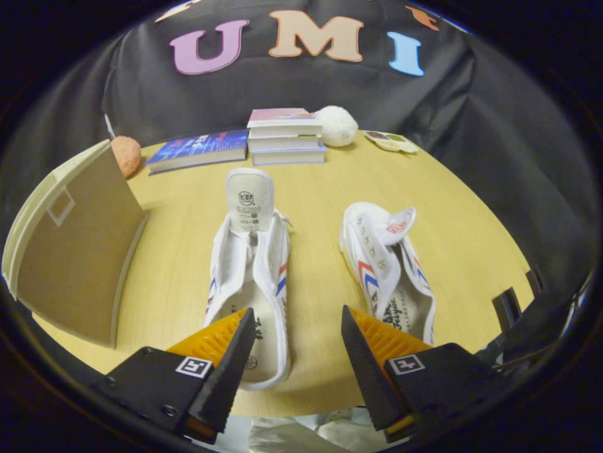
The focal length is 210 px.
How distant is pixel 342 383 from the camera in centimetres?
13.6

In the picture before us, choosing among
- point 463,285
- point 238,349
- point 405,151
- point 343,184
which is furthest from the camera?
point 405,151

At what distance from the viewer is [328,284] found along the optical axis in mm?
224

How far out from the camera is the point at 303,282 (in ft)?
0.74

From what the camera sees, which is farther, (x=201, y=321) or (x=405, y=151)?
(x=405, y=151)

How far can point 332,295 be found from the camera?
0.21 meters

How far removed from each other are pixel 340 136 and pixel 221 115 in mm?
503

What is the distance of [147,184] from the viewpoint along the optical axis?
38.2cm

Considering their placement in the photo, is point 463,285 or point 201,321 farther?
point 463,285

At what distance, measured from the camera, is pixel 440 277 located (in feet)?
0.75

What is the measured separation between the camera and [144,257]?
0.24m

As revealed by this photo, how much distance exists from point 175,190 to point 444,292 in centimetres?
50.8

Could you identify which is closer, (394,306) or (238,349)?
(238,349)

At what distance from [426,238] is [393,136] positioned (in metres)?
0.56

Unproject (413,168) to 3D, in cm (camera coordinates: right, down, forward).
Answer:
(31.0, -18.8, 49.2)

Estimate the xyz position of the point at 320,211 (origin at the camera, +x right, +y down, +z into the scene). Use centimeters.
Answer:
(2.9, -2.7, 32.4)

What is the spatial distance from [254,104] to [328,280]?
76.6cm

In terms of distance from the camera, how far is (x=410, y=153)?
0.59 meters

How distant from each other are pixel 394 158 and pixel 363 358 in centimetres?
59.4

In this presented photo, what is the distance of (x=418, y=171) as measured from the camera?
1.576 feet

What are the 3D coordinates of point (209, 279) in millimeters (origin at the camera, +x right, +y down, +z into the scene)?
(-111, 72, 222)

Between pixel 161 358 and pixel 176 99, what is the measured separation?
91.5 centimetres

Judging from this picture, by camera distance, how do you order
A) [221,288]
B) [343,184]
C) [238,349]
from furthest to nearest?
1. [343,184]
2. [221,288]
3. [238,349]
